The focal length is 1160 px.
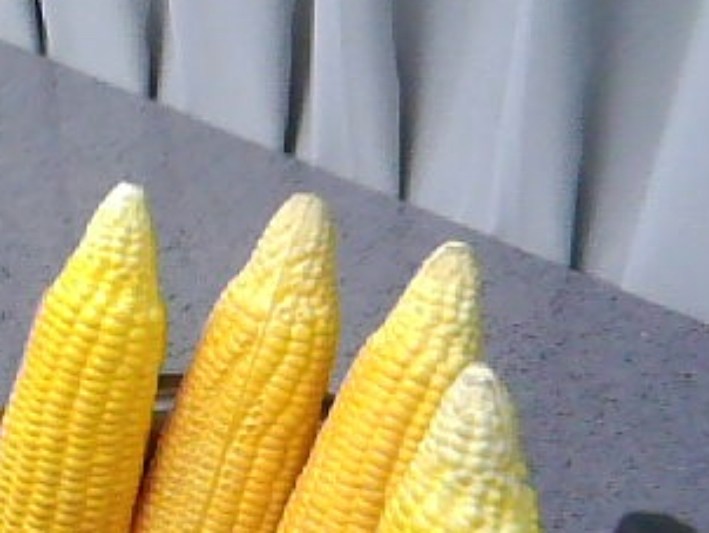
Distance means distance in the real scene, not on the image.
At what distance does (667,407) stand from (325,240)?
302mm

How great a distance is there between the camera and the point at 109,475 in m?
0.34

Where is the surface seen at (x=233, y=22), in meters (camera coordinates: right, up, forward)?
(-0.078, 0.157, 0.749)

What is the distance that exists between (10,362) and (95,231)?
29.9 centimetres

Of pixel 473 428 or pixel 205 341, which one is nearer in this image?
pixel 473 428

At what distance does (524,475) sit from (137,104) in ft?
2.00

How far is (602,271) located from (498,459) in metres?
0.42

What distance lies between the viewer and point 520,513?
279mm

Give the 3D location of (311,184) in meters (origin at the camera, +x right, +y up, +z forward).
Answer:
(-0.028, 0.053, 0.754)

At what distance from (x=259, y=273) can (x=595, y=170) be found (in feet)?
1.14

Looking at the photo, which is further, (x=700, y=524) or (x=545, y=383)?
(x=545, y=383)

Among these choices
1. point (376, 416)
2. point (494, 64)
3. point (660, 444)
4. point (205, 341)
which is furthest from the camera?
point (494, 64)

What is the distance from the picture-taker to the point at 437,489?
0.28m

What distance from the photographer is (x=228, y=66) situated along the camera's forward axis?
77.5 centimetres

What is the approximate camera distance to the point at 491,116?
679mm

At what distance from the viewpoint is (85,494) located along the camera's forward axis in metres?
0.34

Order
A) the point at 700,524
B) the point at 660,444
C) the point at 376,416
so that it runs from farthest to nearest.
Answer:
1. the point at 660,444
2. the point at 700,524
3. the point at 376,416

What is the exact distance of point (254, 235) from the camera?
2.310 feet

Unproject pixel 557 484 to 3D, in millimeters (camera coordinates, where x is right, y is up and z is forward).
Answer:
(93, -102, 548)

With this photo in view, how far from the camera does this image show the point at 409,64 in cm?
69.7

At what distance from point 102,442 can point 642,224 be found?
0.39 metres

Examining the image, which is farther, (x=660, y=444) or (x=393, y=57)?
(x=393, y=57)

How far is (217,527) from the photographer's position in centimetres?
35.1
